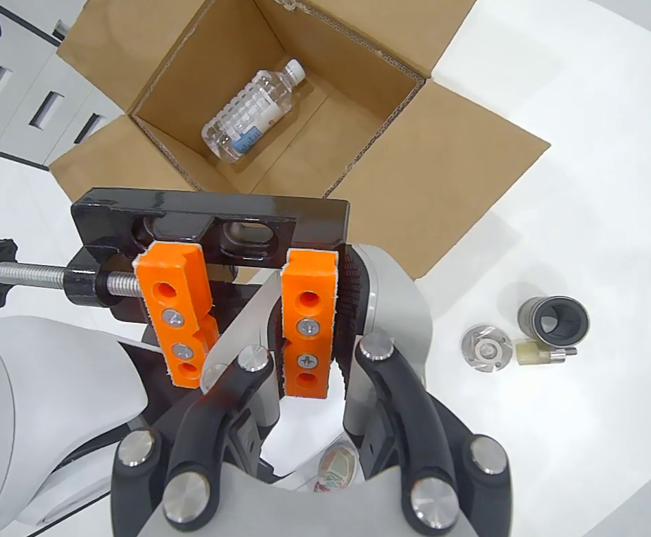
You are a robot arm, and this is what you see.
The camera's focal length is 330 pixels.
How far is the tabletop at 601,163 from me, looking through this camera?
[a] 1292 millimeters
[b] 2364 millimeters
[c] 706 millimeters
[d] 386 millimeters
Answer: d
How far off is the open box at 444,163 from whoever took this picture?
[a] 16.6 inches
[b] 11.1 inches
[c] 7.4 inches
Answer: b
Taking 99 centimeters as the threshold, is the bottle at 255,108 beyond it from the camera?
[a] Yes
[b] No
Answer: b
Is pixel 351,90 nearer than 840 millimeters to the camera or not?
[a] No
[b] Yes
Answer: b
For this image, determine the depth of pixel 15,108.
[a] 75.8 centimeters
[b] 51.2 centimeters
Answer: a
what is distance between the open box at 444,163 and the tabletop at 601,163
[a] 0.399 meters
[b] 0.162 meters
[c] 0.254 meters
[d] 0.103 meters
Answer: c
